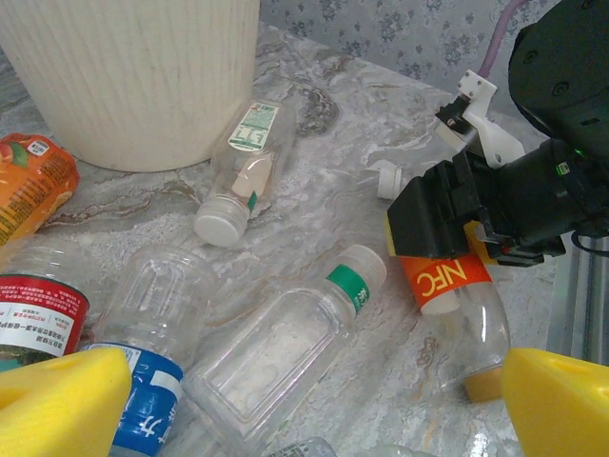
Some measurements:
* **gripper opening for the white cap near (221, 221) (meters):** 0.04
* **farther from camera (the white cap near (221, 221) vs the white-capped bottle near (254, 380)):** white cap
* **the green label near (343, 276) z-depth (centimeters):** 27
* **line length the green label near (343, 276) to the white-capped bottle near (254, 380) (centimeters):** 10
